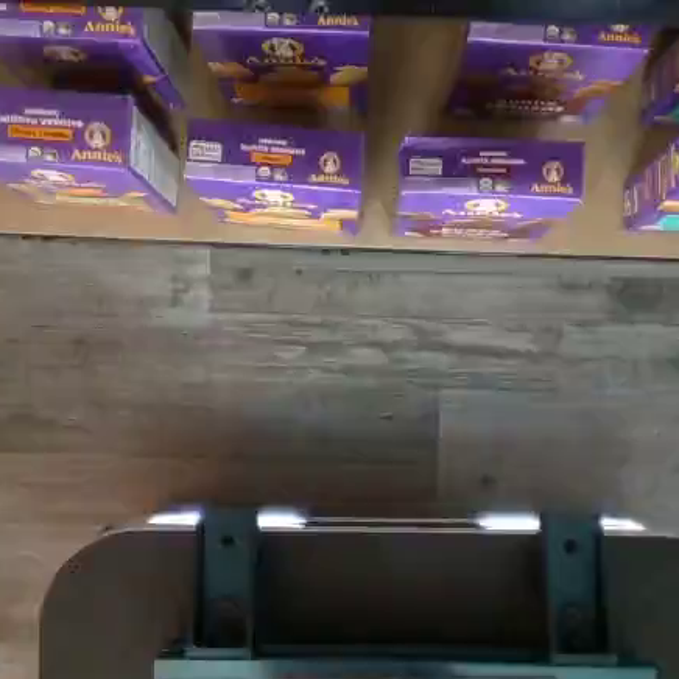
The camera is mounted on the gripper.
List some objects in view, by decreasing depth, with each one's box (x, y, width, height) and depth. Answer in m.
purple snack box: [193, 12, 178, 99]; 0.790 m
purple snack box: [449, 22, 205, 96]; 0.781 m
purple snack box: [185, 120, 178, 114]; 0.727 m
purple snack box: [396, 137, 188, 103]; 0.725 m

